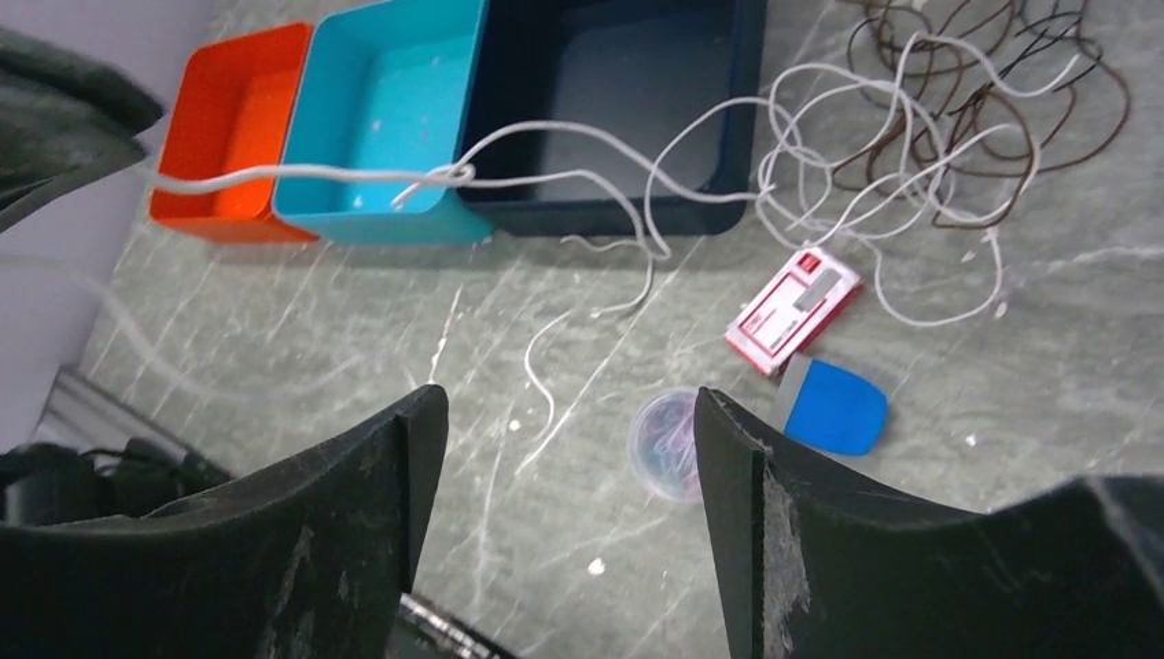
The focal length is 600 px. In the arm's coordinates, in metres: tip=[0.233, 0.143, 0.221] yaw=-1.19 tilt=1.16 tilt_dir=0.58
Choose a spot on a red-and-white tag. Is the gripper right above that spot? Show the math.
Red-and-white tag: at (796, 309)
Where the gripper would land: (745, 441)
Offset right in the image ≈ 0.035 m
Offset up in the image ≈ 0.069 m
Image right, in the arm's axes = (cos(yaw), sin(yaw)) = (cos(-1.19), sin(-1.19)) = (0.372, -0.928)
Image up, in the arm's axes = (-sin(yaw), cos(yaw)) = (0.928, 0.372)
Move = offset right × image right + offset up × image up = 0.035 × (0.372, -0.928) + 0.069 × (0.928, 0.372) = (0.077, -0.007) m
Goal = tip + move = (0.233, 0.143) + (0.077, -0.007) = (0.310, 0.136) m
Distance to move = √(0.077² + (-0.007)²) = 0.077 m
Lined up (within 0.02 m)? 0.077 ≥ 0.02, so no
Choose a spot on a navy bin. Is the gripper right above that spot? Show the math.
Navy bin: at (645, 83)
Where the gripper would land: (745, 441)
Offset right in the image ≈ -0.052 m
Offset up in the image ≈ 0.247 m
Image right, in the arm's axes = (cos(yaw), sin(yaw)) = (cos(-1.19), sin(-1.19)) = (0.372, -0.928)
Image up, in the arm's axes = (-sin(yaw), cos(yaw)) = (0.928, 0.372)
Move = offset right × image right + offset up × image up = -0.052 × (0.372, -0.928) + 0.247 × (0.928, 0.372) = (0.210, 0.140) m
Goal = tip + move = (0.233, 0.143) + (0.210, 0.140) = (0.443, 0.283) m
Distance to move = √(0.210² + 0.140²) = 0.252 m
Lined up (within 0.02 m)? 0.252 ≥ 0.02, so no
